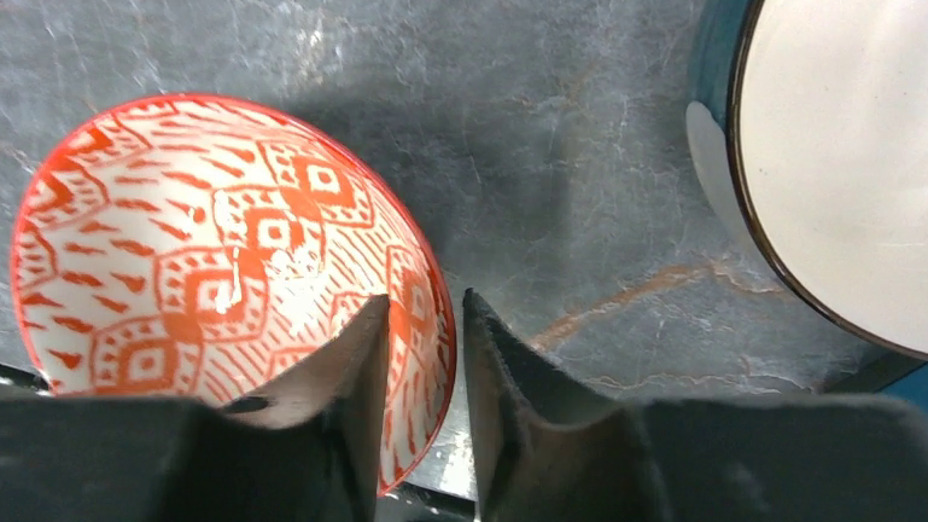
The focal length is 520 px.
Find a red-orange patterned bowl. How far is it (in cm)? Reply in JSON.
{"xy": [211, 238], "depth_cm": 16.7}
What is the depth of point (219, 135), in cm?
13.4
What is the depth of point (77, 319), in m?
0.146
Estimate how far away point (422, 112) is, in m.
0.161
